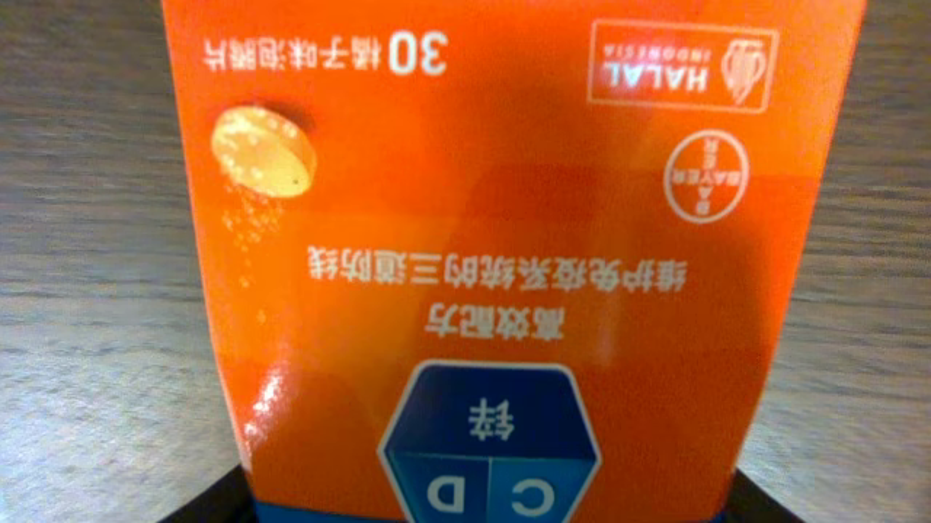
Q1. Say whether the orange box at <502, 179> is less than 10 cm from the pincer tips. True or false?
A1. True.

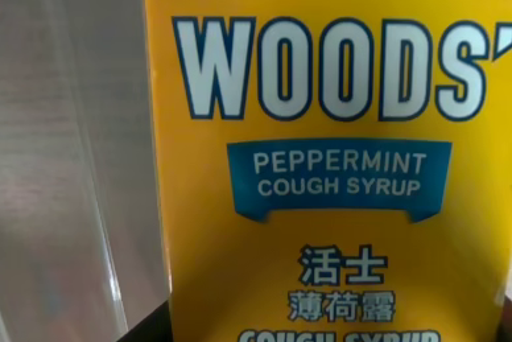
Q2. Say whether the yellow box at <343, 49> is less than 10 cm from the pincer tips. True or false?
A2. True.

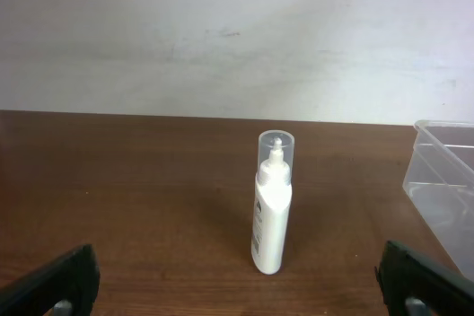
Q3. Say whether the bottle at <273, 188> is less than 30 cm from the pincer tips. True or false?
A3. True.

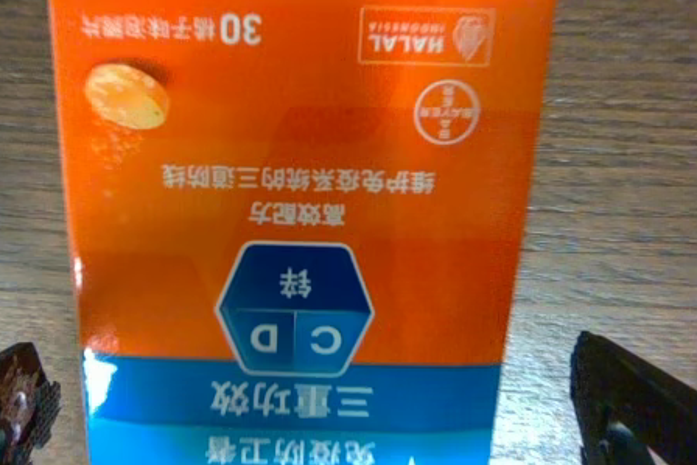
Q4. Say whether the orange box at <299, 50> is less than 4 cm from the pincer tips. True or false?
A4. False.

